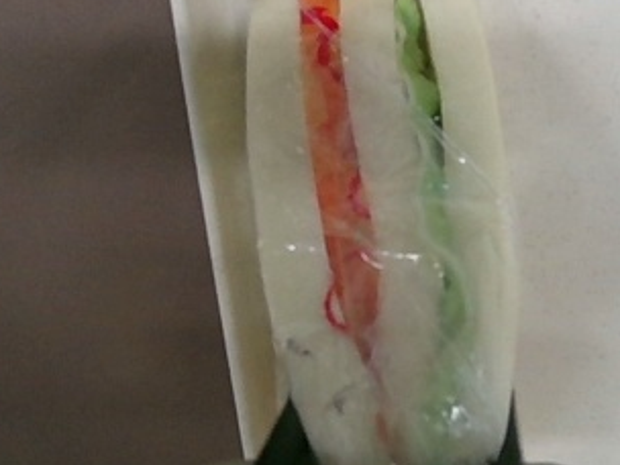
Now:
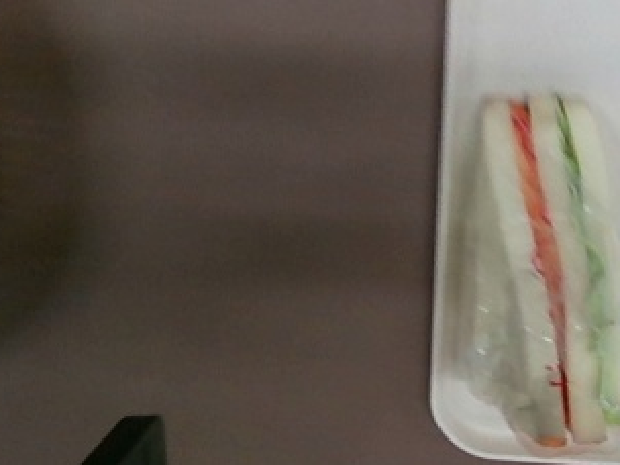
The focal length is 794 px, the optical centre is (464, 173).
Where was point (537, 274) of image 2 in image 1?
[332, 334]
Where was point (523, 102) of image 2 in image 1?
out of view
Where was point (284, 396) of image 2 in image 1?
out of view
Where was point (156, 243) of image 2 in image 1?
out of view
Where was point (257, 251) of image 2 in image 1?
out of view
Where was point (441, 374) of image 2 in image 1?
out of view
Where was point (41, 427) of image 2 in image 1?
out of view
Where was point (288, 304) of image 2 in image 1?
out of view
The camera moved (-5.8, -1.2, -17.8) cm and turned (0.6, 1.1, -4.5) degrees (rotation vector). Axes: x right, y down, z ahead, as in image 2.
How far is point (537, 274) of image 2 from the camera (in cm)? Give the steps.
In image 1: (332, 334)
Lens distortion: small
Without the rotation = (332, 334) rotated by (-0.6, -1.1, 4.5) degrees = (303, 332)
Disparity in x = 303 − 537 = -234 px
Pixels from centre = 303 − 464 = -161 px
Depth = (focal length × move right − pixels from centre × move ahead) / disparity = (794 × (-5.8) − (-161) × (-17.8)) / (-234) = (-4605.2 − 2865.8) / (-234) = -7471 / (-234) = 31.9 cm
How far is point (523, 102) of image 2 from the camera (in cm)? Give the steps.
In image 1: out of view, so can't triangulate
Depth ≈ 35.9 cm
